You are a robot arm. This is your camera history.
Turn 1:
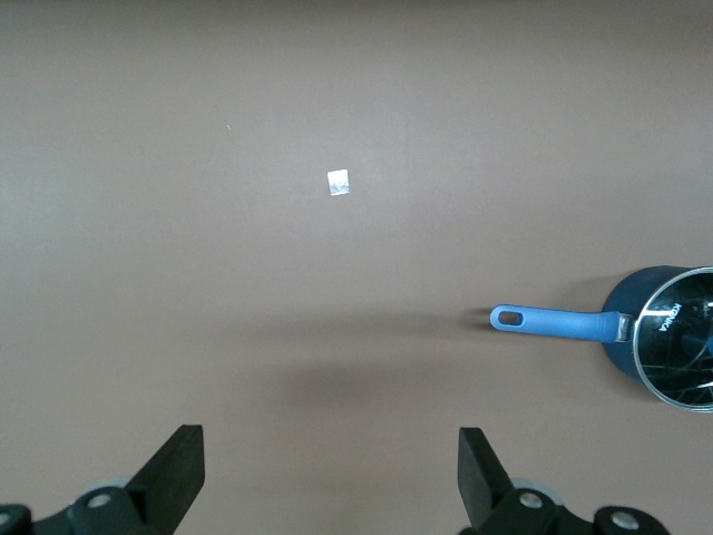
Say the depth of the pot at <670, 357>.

About 51.1 centimetres

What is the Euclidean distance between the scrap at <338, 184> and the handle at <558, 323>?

About 31.4 centimetres

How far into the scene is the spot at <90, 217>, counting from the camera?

About 56.4 centimetres

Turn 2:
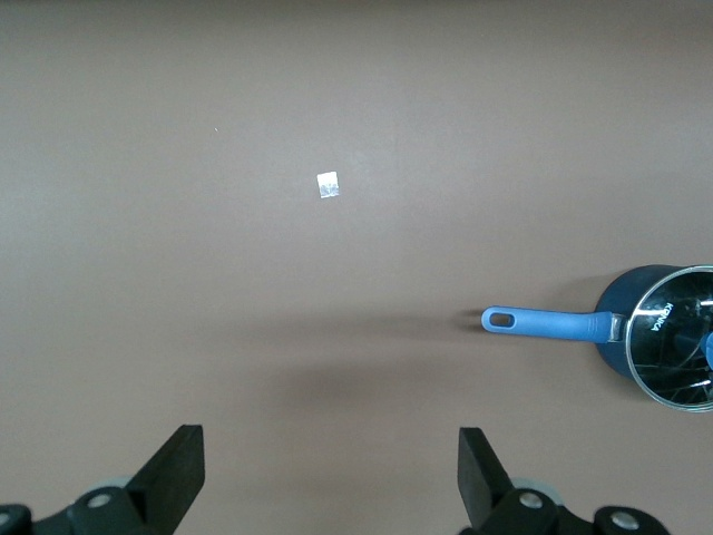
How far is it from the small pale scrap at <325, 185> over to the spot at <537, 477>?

About 49.3 centimetres

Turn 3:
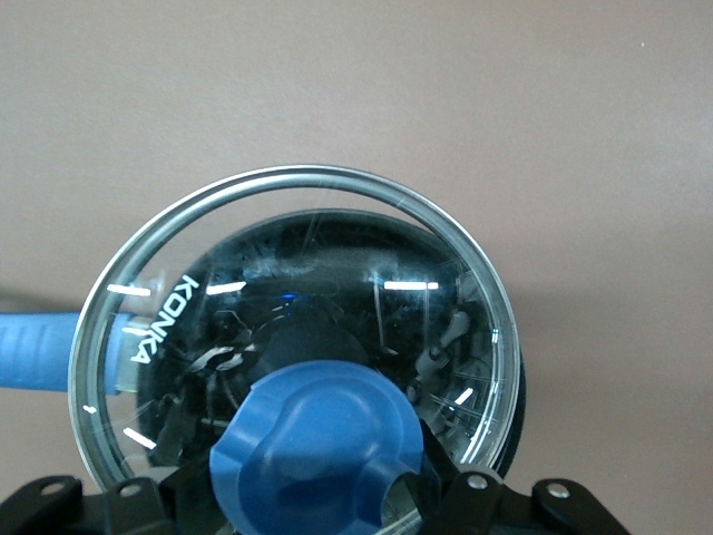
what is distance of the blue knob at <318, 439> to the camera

About 11.7 centimetres

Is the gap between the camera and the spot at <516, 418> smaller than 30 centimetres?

Yes

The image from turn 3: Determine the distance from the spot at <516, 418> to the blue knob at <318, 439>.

About 10.5 centimetres

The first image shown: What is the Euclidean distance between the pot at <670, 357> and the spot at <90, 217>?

About 74.7 centimetres

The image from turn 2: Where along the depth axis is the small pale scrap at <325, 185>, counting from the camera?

About 55.4 centimetres

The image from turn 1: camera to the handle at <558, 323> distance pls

About 48.6 centimetres

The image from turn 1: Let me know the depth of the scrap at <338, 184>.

About 55.8 centimetres

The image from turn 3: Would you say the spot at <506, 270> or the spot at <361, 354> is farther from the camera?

The spot at <506, 270>

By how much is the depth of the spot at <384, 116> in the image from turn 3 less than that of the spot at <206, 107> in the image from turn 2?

28.9 centimetres

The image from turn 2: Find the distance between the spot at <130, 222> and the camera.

About 55.9 centimetres

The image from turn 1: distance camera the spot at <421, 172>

About 55.6 centimetres

